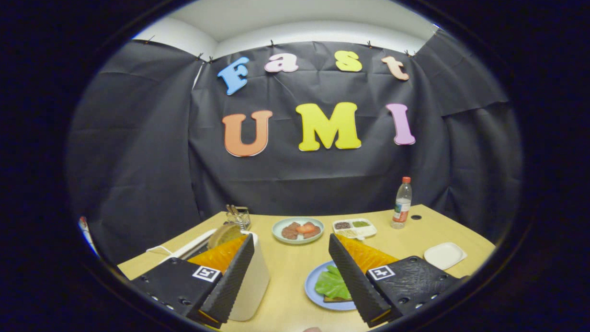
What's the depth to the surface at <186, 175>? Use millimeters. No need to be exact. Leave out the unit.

816

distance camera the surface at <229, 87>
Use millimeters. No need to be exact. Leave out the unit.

854

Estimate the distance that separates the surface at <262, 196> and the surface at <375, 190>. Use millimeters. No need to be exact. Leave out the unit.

675

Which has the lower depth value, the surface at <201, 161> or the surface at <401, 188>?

surface at <401, 188>

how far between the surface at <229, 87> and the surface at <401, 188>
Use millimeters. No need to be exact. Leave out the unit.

1168

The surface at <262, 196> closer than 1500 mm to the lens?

yes

